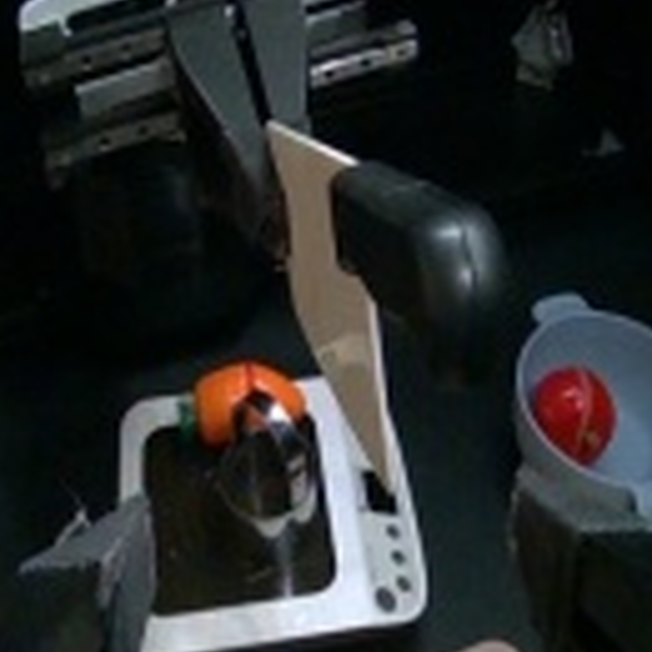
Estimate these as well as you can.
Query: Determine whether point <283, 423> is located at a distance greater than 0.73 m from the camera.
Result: no
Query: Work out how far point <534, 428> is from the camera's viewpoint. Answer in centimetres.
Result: 49.0 cm
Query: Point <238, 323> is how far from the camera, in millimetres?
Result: 618 mm
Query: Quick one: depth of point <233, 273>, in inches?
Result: 24.5 in
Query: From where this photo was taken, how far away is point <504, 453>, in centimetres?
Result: 54.8 cm
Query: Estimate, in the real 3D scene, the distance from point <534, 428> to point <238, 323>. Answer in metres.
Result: 0.241 m
